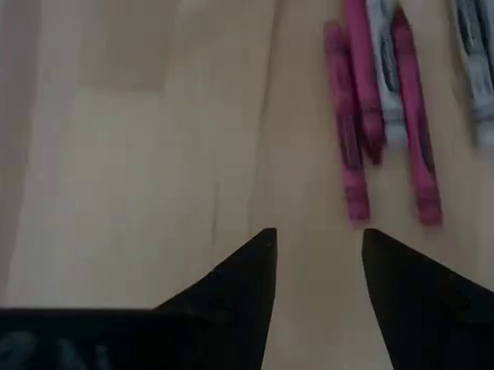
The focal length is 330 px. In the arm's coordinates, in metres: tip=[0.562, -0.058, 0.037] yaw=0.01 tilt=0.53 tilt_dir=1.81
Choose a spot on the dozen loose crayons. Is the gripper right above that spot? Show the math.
Dozen loose crayons: pixel (393, 94)
Spot straight below the gripper: (327, 245)
Offset right in the picture ≈ 0.029 m
Offset up in the picture ≈ 0.060 m
Picture right, in the arm's axes = (cos(yaw), sin(yaw)) = (cos(0.01), sin(0.01)) = (1.000, 0.010)
Picture up, in the arm's axes = (-sin(yaw), cos(yaw)) = (-0.010, 1.000)
Move = offset right × picture right + offset up × picture up = 0.029 × (1.000, 0.010) + 0.060 × (-0.010, 1.000) = (0.028, 0.060) m
Target = tip + move = (0.562, -0.058) + (0.028, 0.060) = (0.590, 0.002) m
Distance to move = √(0.028² + 0.060²) = 0.066 m
Lined up (within 0.02 m)? 0.066 ≥ 0.02, so no
